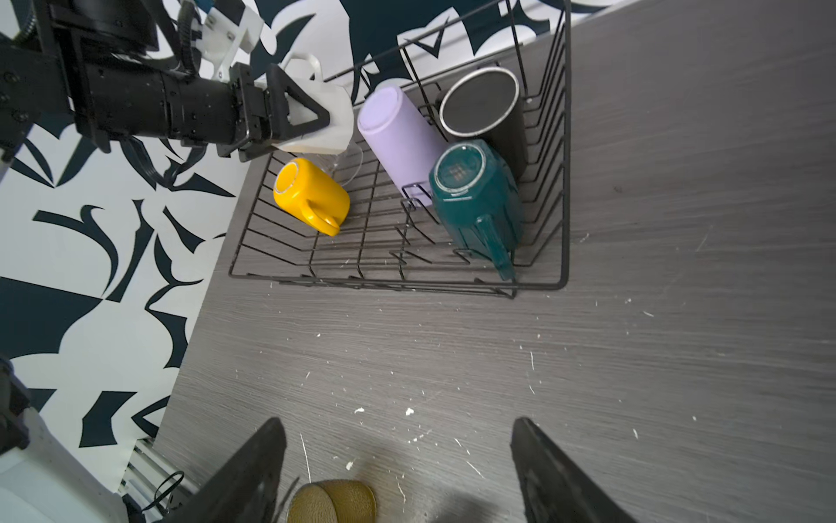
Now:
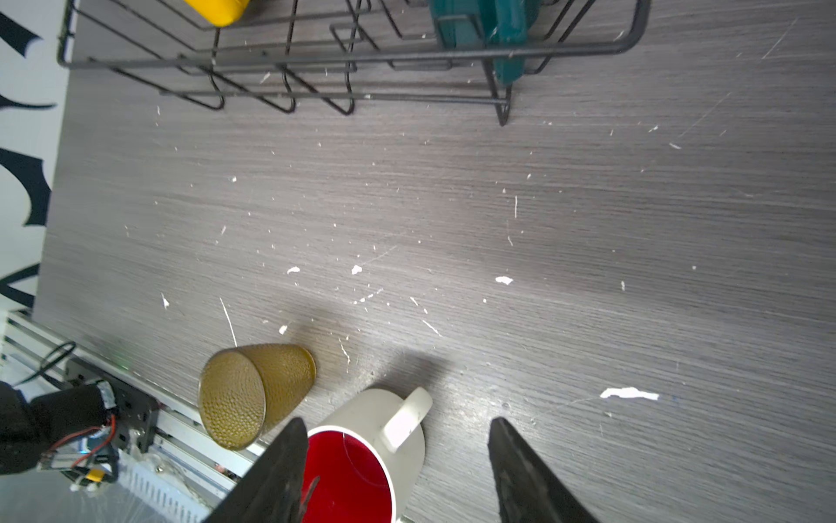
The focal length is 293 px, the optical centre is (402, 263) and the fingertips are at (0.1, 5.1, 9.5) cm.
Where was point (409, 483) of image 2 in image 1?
out of view
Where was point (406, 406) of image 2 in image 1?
out of view
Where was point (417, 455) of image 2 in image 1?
out of view
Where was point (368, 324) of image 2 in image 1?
[420, 463]
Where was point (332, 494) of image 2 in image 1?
out of view
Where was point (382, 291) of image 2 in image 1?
[431, 432]
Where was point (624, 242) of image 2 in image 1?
[627, 393]
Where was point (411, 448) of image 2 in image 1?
out of view
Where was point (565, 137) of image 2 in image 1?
[561, 307]
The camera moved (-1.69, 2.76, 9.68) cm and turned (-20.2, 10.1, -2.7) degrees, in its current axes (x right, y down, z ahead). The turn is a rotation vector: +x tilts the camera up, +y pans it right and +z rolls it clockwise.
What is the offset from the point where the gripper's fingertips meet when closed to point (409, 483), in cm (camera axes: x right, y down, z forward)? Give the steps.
In image 1: out of view, so can't triangulate
Estimated depth ≈ 20.3 cm
Right of the camera ≈ 0.5 cm
Down from the camera ≈ 14.2 cm
From the fingertips = (right, down, depth) - fingertips = (0.5, 14.2, 20.3) - (0.1, 5.1, 9.5) = (0.4, 9.1, 10.8) cm
Would closing now pinch that exact spot? no
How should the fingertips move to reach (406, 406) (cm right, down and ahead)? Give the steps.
In image 1: out of view, so can't triangulate
Estimated depth ≈ 20.1 cm
Right of the camera ≈ 0.2 cm
Down from the camera ≈ 9.2 cm
From the fingertips = (right, down, depth) - fingertips = (0.2, 9.2, 20.1) - (0.1, 5.1, 9.5) = (0.1, 4.1, 10.6) cm
Would closing now pinch that exact spot? no
